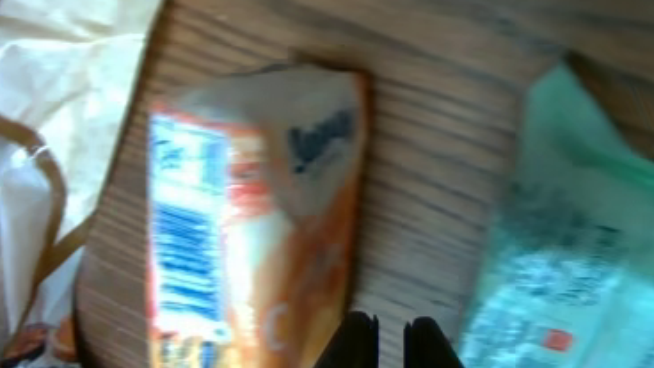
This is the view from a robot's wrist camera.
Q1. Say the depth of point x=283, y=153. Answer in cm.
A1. 10.8

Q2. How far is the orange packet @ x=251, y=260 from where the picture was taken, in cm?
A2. 10.9

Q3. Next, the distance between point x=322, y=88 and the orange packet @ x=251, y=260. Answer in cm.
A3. 4.1

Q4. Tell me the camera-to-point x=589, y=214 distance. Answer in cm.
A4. 10.1

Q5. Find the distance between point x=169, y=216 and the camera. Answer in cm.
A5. 11.1

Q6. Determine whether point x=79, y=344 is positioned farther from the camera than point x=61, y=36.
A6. Yes

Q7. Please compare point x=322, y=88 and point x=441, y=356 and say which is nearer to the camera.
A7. point x=441, y=356

